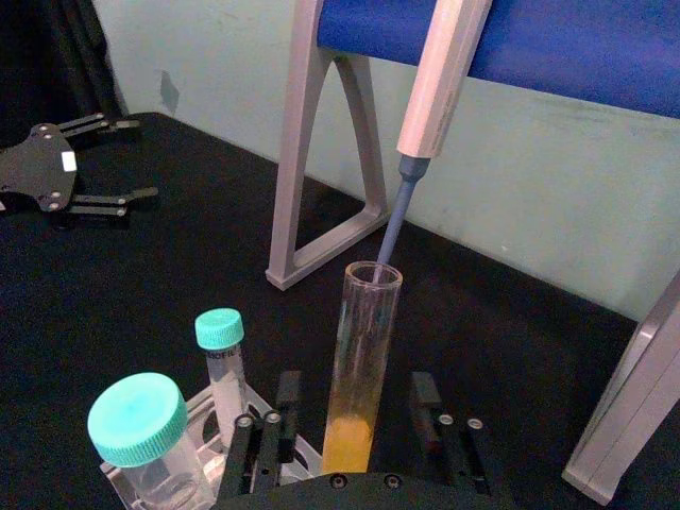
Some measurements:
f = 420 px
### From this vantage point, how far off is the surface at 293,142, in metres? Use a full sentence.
The surface at 293,142 appears at a camera distance of 0.331 metres.

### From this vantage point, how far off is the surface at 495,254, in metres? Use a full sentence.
The surface at 495,254 appears at a camera distance of 0.428 metres.

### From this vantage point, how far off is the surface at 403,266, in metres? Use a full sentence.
The surface at 403,266 appears at a camera distance of 0.419 metres.

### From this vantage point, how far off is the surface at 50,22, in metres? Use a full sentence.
The surface at 50,22 appears at a camera distance of 0.745 metres.

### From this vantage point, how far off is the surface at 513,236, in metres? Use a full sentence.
The surface at 513,236 appears at a camera distance of 0.404 metres.

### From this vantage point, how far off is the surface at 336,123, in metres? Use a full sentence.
The surface at 336,123 appears at a camera distance of 0.497 metres.

